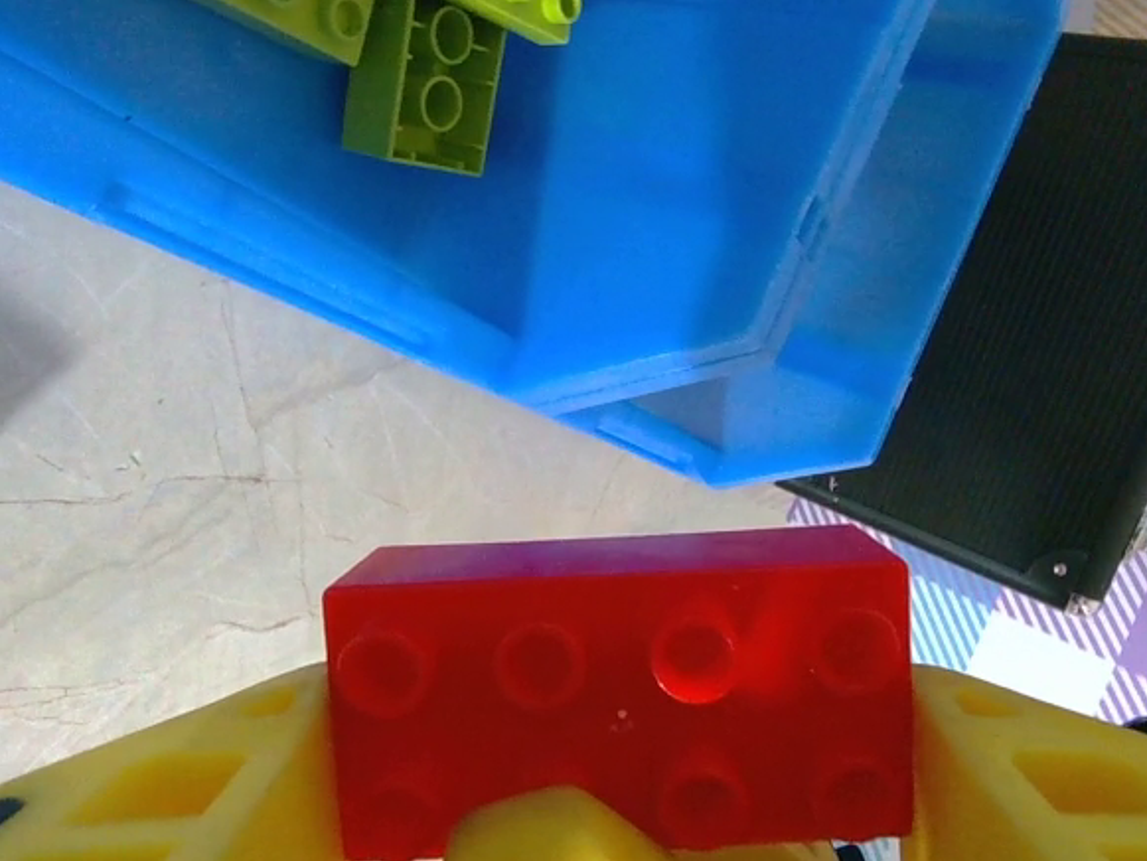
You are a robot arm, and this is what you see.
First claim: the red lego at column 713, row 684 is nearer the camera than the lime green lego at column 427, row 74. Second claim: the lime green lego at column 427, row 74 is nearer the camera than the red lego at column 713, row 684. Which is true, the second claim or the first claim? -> the first claim
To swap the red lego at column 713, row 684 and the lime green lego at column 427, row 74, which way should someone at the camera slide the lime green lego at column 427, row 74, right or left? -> right
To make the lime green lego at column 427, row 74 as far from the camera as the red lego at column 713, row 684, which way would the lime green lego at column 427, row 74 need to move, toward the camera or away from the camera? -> toward the camera
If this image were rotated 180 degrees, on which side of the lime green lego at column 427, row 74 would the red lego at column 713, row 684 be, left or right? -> left
